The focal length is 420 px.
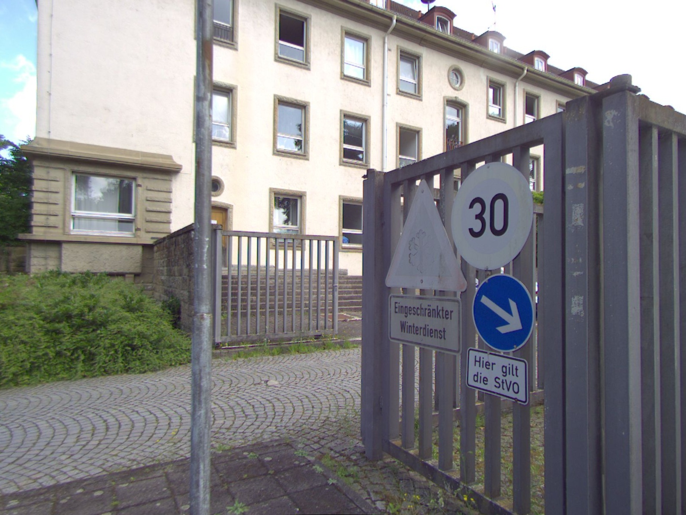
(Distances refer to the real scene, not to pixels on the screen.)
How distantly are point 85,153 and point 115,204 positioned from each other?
175 centimetres

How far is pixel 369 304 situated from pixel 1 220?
55.2ft

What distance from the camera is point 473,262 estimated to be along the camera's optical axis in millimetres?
2450

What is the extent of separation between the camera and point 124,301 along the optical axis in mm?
7575

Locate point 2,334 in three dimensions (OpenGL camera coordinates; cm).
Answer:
(-513, -112, -627)

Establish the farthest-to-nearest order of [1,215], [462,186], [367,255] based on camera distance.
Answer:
[1,215], [367,255], [462,186]

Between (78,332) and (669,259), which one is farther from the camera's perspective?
(78,332)

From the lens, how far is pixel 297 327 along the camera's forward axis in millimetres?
8879

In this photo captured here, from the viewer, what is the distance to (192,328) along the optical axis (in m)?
8.07

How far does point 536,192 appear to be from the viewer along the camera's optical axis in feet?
7.06

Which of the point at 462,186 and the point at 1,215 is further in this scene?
the point at 1,215

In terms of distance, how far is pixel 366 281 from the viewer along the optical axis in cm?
336

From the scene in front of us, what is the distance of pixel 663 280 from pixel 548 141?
85 centimetres

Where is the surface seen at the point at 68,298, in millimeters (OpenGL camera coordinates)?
(-4753, -681, -7219)

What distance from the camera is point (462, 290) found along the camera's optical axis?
4.23 m

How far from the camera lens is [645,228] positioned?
1.97 meters

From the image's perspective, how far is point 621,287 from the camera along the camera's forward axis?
183 cm

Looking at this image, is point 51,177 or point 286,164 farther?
point 286,164

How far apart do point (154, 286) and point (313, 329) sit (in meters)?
6.23

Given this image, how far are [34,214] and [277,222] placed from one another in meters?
7.72

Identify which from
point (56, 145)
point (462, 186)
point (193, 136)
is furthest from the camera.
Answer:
point (56, 145)

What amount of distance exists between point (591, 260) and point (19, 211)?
1821 centimetres

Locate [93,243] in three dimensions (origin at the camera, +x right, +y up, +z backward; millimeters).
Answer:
(-7695, 416, -12895)
